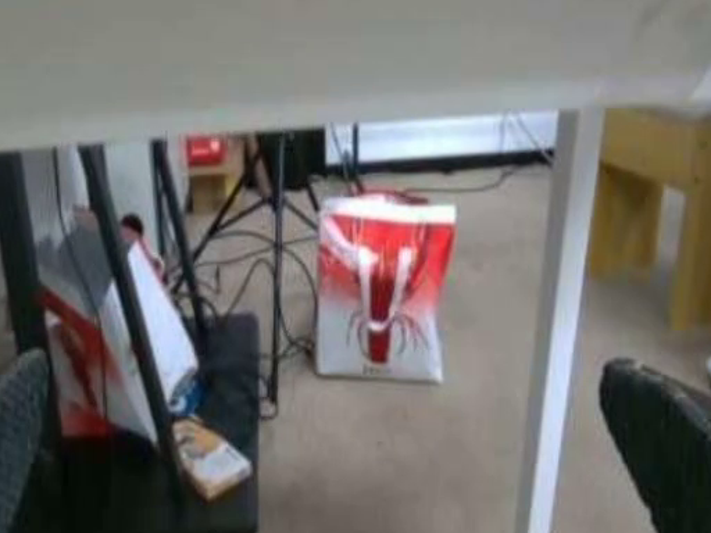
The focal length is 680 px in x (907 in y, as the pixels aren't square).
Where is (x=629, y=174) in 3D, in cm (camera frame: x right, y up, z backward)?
(75.0, 18.6, -200.7)

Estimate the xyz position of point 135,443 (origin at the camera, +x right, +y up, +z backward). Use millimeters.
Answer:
(-405, -244, -1180)

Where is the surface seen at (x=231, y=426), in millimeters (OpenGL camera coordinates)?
(-235, -226, -1230)

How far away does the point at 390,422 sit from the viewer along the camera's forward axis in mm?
1411

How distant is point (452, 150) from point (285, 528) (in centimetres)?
204.6

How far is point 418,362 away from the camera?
153.0 cm

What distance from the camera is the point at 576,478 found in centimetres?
126.6

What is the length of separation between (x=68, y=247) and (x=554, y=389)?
762mm

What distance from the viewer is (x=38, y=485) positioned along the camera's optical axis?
3.502 ft

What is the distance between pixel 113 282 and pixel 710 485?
3.353ft

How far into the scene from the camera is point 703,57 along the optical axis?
229 mm

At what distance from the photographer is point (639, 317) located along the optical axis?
1.830 m

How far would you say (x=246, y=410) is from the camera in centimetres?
127.7

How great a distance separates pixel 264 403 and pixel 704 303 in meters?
1.111

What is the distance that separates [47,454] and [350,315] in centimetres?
70.0

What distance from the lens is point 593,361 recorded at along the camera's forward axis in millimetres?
1628

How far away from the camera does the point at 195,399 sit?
4.246 ft
